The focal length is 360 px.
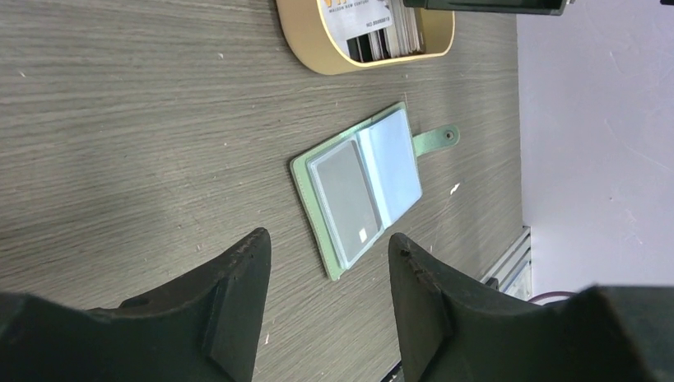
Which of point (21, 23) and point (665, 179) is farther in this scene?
point (665, 179)

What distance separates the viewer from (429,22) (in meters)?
0.342

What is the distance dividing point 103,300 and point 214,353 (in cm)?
12.9

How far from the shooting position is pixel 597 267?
64.7 centimetres

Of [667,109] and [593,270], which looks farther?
[593,270]

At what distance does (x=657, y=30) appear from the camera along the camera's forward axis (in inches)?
20.31

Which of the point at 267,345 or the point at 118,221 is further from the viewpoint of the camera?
the point at 267,345

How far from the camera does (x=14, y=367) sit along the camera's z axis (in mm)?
33

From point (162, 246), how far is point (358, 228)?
0.155 m

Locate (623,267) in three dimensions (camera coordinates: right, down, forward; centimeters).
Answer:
(50.3, 13.5, 62.0)

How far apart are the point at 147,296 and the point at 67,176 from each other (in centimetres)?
11.5

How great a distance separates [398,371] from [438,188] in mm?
208

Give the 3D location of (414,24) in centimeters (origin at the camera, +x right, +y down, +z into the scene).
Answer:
(6.6, -14.3, 30.5)

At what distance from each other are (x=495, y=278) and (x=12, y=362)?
0.608 meters

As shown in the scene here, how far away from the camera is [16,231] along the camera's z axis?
14.6 centimetres

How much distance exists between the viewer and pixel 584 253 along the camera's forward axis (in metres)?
0.655

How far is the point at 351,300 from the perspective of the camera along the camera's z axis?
310mm

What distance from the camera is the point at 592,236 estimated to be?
0.637m

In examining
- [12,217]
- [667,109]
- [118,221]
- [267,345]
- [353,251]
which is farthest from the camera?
[667,109]

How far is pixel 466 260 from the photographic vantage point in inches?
19.25

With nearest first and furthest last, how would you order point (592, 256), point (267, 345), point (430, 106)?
point (267, 345)
point (430, 106)
point (592, 256)

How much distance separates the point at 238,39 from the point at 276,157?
0.078m

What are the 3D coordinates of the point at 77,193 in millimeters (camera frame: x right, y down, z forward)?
(-120, 1, 161)
